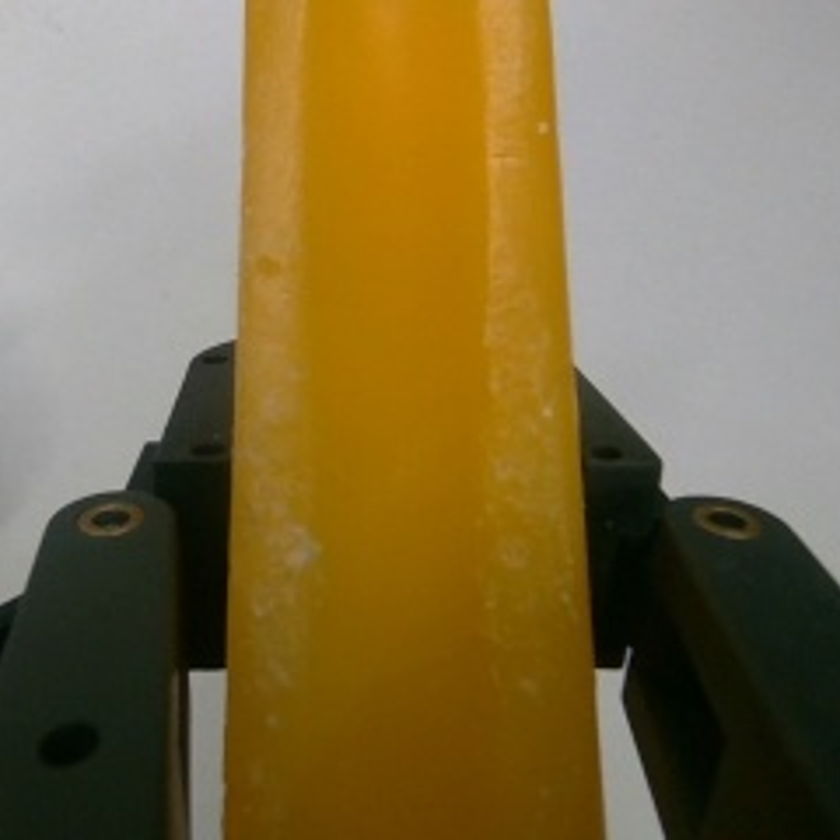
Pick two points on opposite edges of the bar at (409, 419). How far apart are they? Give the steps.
Real span ≈ 3.4 cm
Opposite edges: (236, 419), (575, 419)
Span in the image = 575 − 236 = 339 px
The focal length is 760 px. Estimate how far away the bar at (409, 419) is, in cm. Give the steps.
Depth = focal length × real span / span in the image = 760 × 3.4 / 339 = 7.6 cm
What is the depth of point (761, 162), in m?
0.29
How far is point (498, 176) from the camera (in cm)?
7.8
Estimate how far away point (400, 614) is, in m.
0.07
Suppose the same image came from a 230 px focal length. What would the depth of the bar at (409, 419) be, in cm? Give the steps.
Depth = focal length × real span / span in the image = 230 × 3.4 / 339 = 2.3 cm
